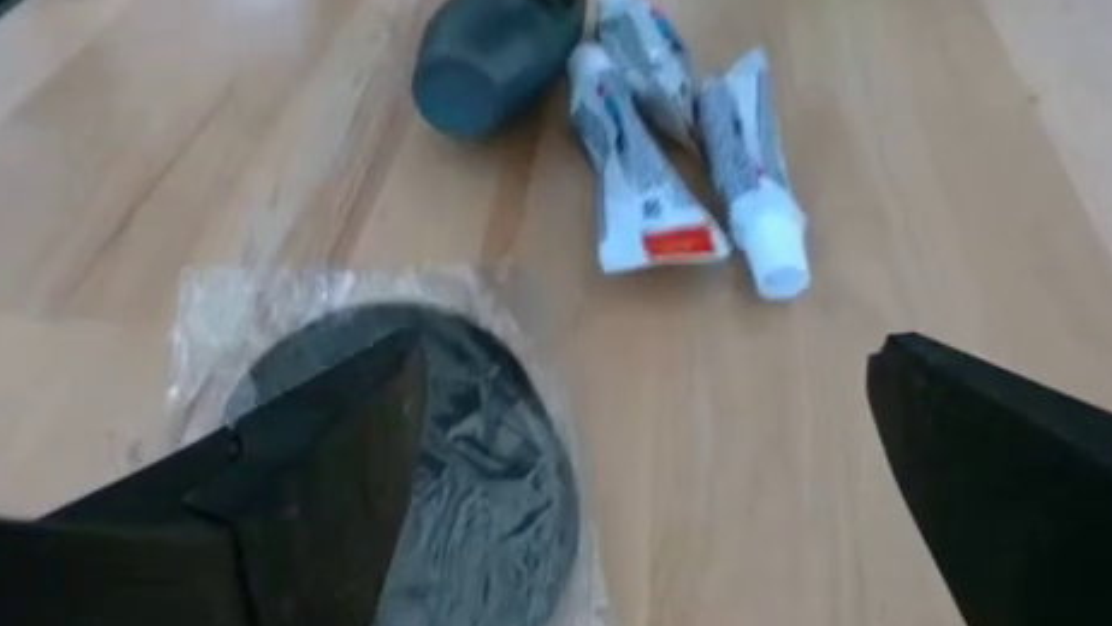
* **measured depth of the tube seen at [740, 123]:** 25 cm.
* **estimated width of the tube seen at [740, 123]:** 2 cm.
